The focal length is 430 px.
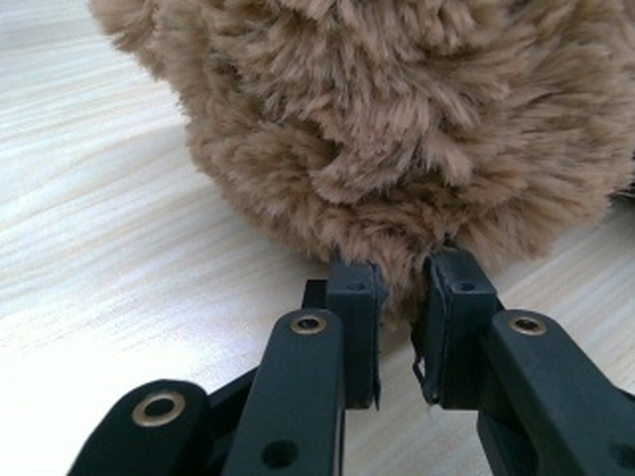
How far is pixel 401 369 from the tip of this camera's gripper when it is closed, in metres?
0.035

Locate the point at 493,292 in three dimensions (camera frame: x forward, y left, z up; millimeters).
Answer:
(73, -31, -10)

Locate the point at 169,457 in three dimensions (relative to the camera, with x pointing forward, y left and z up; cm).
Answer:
(4.9, 1.6, -2.5)

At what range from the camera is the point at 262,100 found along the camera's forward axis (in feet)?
0.288

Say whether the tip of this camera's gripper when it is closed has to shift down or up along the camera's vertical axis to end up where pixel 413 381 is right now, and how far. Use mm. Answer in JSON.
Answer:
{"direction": "down", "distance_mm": 35}

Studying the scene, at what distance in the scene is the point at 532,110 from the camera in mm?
79

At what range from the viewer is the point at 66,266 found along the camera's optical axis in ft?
0.518

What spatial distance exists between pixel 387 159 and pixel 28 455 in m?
0.117

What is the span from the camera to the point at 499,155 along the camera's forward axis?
82 millimetres

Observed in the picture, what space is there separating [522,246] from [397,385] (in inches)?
2.18

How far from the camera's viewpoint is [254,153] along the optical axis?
9.2cm

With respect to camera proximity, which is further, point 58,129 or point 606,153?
point 58,129

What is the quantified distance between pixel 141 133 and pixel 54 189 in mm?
46

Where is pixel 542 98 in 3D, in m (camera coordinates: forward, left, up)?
(0.078, -0.043, 0.027)

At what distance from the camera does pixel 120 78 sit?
24.9 cm

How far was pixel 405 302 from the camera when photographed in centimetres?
9.4

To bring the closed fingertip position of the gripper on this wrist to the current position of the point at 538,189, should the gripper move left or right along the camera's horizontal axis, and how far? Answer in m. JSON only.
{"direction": "right", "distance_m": 0.027}

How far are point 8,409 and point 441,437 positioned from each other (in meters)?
0.118

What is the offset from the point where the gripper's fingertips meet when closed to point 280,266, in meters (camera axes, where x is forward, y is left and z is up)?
(0.042, 0.032, -0.003)

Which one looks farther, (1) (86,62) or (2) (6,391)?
(1) (86,62)

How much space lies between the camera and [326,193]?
0.088 m

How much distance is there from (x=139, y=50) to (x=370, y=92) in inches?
2.60

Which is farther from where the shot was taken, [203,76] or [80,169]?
[80,169]

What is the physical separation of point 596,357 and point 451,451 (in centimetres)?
5.6

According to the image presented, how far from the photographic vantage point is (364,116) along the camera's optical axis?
78mm

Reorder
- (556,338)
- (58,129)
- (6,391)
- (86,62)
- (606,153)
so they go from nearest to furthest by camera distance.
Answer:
(556,338)
(606,153)
(6,391)
(58,129)
(86,62)

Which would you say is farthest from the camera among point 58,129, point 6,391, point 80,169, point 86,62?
point 86,62
